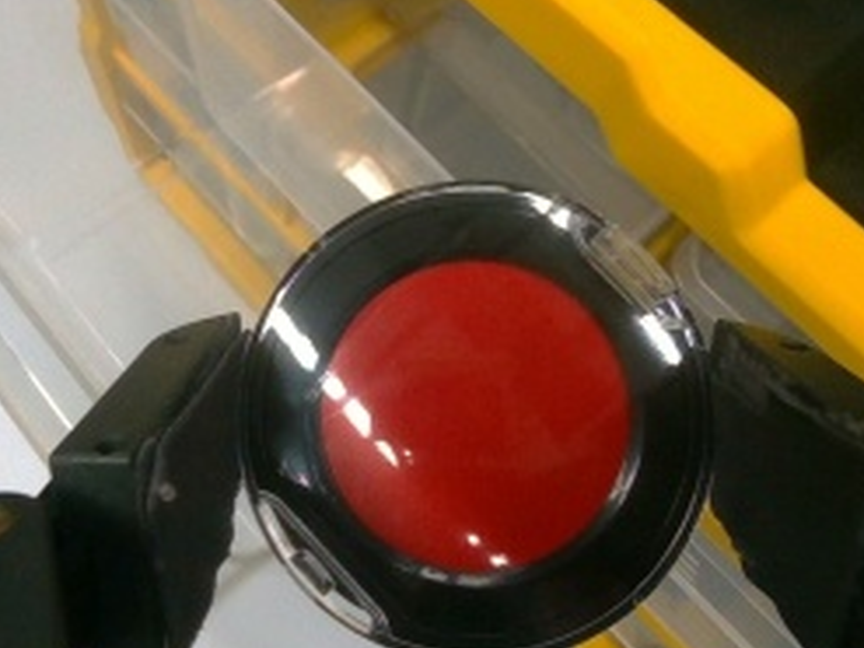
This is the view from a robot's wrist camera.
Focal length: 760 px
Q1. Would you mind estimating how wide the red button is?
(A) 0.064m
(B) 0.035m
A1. (B)

